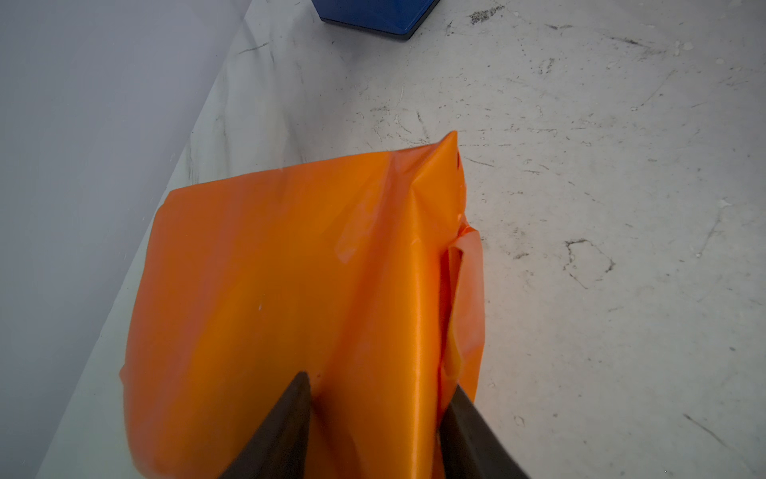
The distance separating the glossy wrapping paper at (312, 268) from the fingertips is 5.0 cm.
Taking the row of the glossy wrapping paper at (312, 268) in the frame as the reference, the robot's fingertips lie below it.
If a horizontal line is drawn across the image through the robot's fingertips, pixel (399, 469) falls below it.
